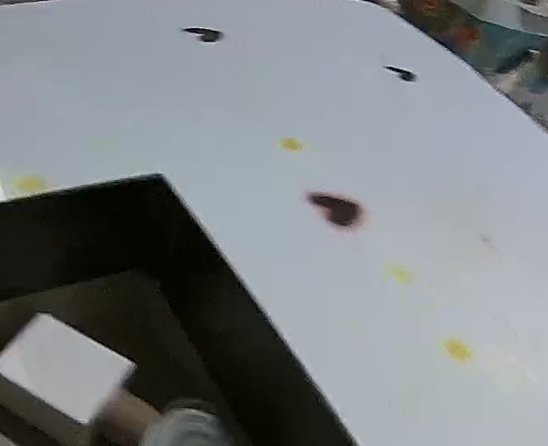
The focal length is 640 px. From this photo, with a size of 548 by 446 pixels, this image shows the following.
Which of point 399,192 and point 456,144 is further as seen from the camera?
point 456,144

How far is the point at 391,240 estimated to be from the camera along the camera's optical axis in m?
0.34

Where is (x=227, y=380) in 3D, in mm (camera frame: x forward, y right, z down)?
(203, -15, 51)

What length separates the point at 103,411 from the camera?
19.9 centimetres

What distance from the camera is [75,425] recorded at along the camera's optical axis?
0.19 m

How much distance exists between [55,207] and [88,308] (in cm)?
5.0

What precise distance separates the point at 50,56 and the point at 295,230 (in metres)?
0.23

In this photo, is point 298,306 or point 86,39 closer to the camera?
point 298,306

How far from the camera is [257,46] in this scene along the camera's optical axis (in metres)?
0.51

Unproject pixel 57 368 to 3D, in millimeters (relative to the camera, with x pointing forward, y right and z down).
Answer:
(202, -73, 48)

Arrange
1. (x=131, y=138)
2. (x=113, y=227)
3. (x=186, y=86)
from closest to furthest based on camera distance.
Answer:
(x=113, y=227) → (x=131, y=138) → (x=186, y=86)

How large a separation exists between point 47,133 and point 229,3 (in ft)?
0.93

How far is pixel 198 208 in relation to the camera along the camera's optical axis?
32.5 centimetres

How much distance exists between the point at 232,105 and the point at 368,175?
101mm

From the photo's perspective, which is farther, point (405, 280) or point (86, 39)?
point (86, 39)

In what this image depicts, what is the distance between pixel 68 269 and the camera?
8.76 inches

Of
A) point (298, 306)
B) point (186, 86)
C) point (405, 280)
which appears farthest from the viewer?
point (186, 86)

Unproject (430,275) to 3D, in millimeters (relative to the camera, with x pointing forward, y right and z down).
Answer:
(331, 83, 26)

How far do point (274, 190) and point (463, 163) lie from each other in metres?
0.16

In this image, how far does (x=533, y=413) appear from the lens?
0.897 ft

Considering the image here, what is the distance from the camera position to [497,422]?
26.4cm

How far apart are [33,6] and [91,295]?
35.7 centimetres

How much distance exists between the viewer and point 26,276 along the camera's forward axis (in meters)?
0.21
